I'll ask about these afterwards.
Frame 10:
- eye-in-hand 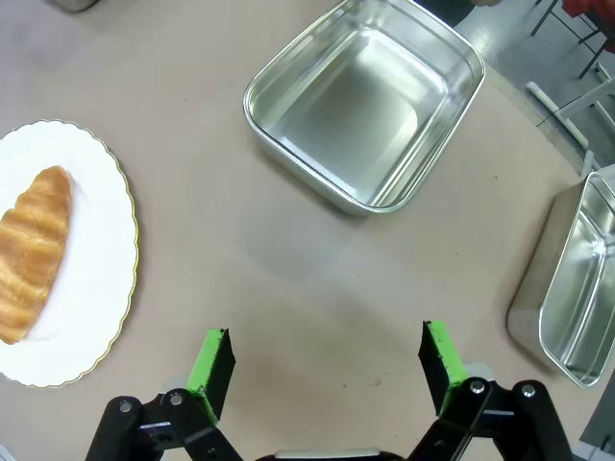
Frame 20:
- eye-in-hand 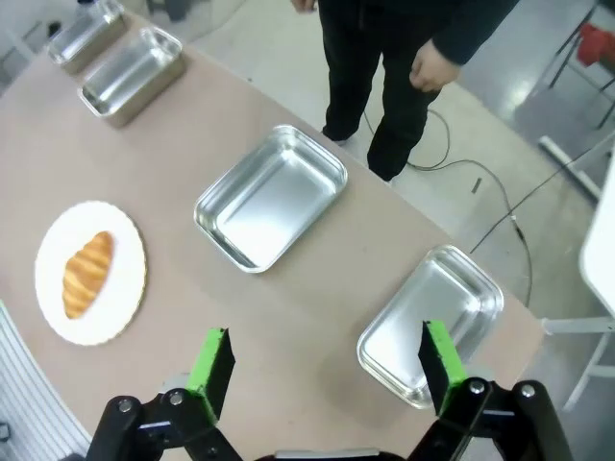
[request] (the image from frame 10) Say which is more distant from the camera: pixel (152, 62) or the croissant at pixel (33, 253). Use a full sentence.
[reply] Out of pixel (152, 62) and the croissant at pixel (33, 253), the one further from the camera is pixel (152, 62).
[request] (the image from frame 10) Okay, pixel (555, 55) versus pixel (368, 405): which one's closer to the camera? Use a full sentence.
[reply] Comparing how far pixel (555, 55) and pixel (368, 405) are from the camera, the nearer is pixel (368, 405).
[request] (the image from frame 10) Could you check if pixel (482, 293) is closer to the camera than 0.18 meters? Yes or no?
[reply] no
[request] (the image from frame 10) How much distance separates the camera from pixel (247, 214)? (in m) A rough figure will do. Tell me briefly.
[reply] The z-distance from the camera to pixel (247, 214) is 0.25 meters.
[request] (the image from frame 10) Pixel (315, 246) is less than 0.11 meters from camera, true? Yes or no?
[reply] no
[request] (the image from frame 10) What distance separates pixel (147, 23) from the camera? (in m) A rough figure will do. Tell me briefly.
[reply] The depth of pixel (147, 23) is 0.26 meters.
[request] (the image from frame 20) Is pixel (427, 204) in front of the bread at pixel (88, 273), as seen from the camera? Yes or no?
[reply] no
